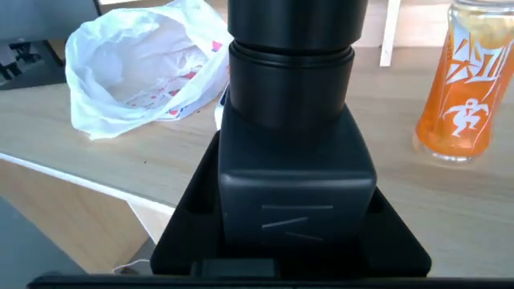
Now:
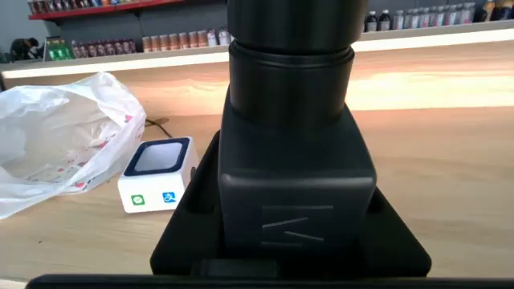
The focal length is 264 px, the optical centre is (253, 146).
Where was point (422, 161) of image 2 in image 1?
out of view
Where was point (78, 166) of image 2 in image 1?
[169, 95]
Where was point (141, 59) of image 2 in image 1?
out of view
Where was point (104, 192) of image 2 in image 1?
[195, 121]
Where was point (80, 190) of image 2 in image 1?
[174, 118]
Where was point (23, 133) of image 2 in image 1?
[120, 59]
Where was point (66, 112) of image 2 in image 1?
[155, 39]
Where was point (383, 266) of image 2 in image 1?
on the gripper
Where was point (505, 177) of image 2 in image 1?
out of view
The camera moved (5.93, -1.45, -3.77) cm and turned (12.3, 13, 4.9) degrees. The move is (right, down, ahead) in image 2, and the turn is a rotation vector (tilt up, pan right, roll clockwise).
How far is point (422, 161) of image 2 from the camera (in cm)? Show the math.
Match in image 1: out of view, so can't triangulate
Depth by eye ≈ 42.5 cm
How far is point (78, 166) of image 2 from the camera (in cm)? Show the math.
Match in image 1: (169, 95)
Lens distortion: small
Corrected for the turn = (169, 95) rotated by (-12.3, -13, -4.9) degrees = (96, 161)
Disparity in x = 96 − 78 = 18 px
Pixels from centre = 96 − 253 = -157 px
Depth = (focal length × move right − pixels from centre × move ahead) ÷ disparity = (264 × 5.93 − (-157) × (-3.77)) ÷ 18 = (1565.52 − 591.89) ÷ 18 = 973.63 ÷ 18 = 54.1 cm
